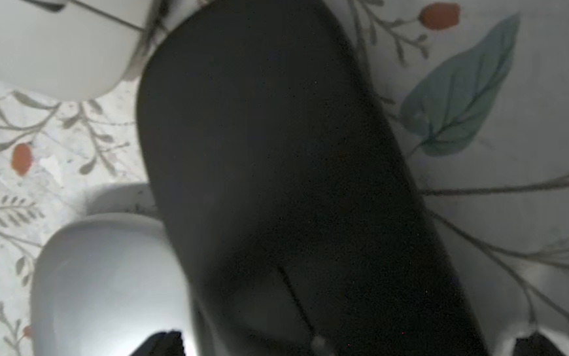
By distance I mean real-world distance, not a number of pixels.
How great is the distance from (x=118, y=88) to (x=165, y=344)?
6.3cm

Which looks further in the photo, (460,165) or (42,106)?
(42,106)

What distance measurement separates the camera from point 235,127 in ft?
0.312

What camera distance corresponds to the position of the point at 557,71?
81 millimetres

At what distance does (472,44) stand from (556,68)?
1.7 cm

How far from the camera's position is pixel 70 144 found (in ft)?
0.453

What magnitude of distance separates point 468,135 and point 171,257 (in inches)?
3.17

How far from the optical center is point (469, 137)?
9.3 cm

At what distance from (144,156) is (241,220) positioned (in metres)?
0.028

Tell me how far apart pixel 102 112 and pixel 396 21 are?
0.085 metres

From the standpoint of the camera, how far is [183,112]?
100mm

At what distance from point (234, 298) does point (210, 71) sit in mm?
47

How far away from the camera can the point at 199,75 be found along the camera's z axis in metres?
0.096

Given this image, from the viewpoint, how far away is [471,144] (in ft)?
0.305

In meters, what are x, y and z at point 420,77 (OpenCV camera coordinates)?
(0.030, -0.021, 0.092)

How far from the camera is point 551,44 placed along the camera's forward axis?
79mm

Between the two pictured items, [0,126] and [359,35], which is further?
[0,126]

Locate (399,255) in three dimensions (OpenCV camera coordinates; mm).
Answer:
(23, 14, 88)

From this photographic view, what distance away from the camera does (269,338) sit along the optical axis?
4.11 inches

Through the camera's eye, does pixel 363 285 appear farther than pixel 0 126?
No

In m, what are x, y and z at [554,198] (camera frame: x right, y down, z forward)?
(0.059, 0.004, 0.090)
